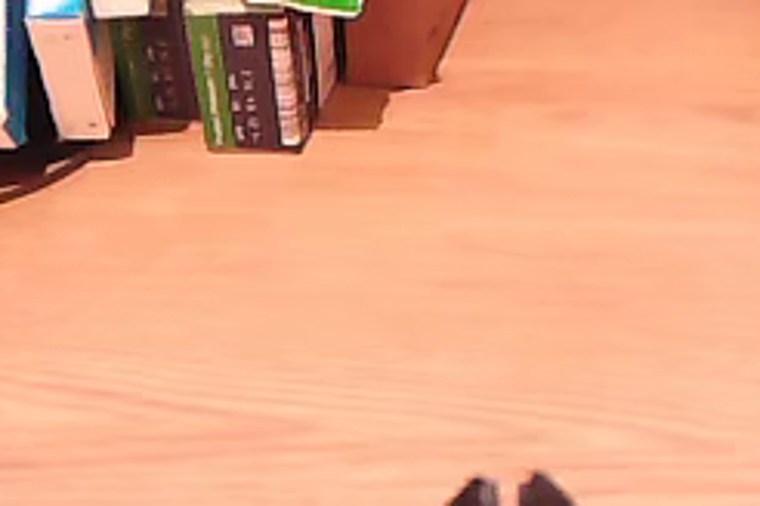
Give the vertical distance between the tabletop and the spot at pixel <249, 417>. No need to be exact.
~0 inches
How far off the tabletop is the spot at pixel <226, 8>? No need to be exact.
~2 inches
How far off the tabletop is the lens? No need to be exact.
~9 inches
